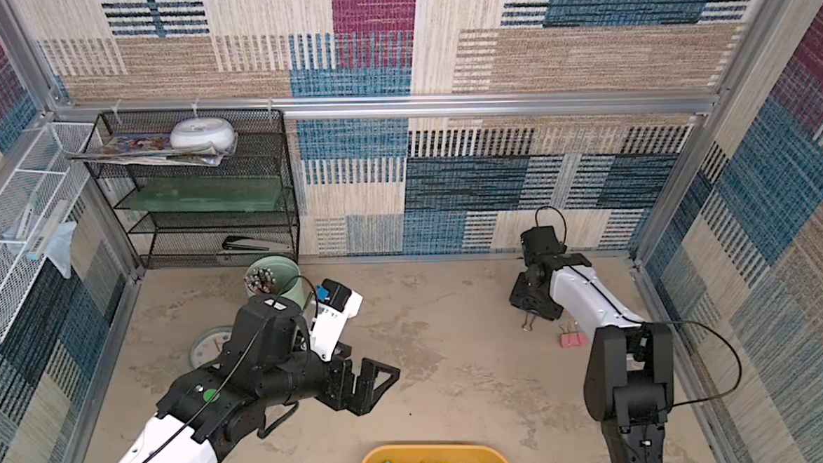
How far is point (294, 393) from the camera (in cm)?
60.2
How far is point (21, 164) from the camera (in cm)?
83.4
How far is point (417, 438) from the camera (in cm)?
94.8
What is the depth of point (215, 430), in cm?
48.9
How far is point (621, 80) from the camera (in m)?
0.947
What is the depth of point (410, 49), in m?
0.895
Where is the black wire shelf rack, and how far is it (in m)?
(190, 189), 1.002 m
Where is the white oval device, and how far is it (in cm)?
(196, 134), 90.5 cm
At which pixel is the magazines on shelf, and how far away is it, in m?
(118, 147), 0.927 m
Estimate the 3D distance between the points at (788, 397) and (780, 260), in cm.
21.8
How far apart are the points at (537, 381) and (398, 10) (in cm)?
69.8
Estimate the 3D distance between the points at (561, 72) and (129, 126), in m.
0.776
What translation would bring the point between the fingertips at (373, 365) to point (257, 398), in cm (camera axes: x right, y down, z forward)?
-12.0, 1.5, -18.1
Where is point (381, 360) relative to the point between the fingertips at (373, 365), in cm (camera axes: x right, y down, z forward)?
1.8, 2.5, 33.4
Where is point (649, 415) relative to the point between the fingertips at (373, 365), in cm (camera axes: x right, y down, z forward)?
35.3, 6.1, -3.7
